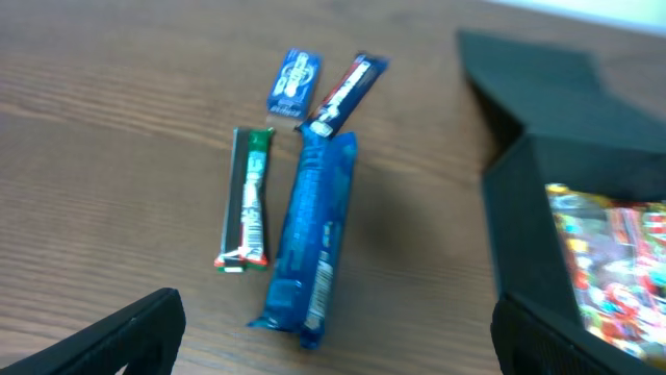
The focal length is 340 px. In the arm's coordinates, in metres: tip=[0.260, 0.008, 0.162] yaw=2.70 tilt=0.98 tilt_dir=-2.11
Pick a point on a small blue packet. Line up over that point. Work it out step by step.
Small blue packet: at (289, 97)
Spot straight below the gripper: (299, 351)
Gap right in the image ≈ -0.024 m
Gap up in the image ≈ 0.223 m
Image right, in the arm's axes = (cos(yaw), sin(yaw)) = (cos(2.70), sin(2.70)) = (-0.904, 0.427)
Image up, in the arm's axes = (-sin(yaw), cos(yaw)) = (-0.427, -0.904)
Move = gap right * image right + gap up * image up = -0.024 * (-0.904, 0.427) + 0.223 * (-0.427, -0.904) = (-0.074, -0.212) m
Target = tip + move = (0.260, 0.008) + (-0.074, -0.212) = (0.186, -0.204) m
Distance to move = sqrt((-0.074)^2 + (-0.212)^2) = 0.225 m
Lined up to begin with (within 0.02 m)? 0.225 >= 0.02, so no
